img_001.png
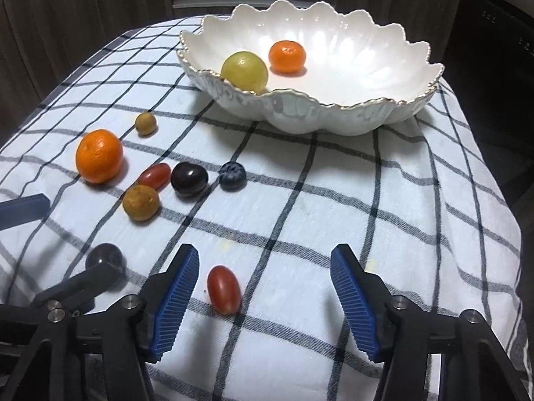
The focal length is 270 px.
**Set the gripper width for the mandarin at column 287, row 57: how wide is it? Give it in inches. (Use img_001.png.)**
1.7 inches

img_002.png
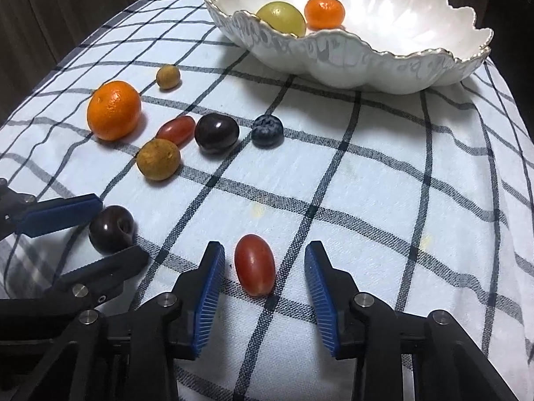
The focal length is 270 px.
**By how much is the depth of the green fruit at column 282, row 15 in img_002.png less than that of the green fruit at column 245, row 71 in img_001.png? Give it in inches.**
1.6 inches

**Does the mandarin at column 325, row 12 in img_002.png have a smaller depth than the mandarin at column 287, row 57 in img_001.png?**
yes

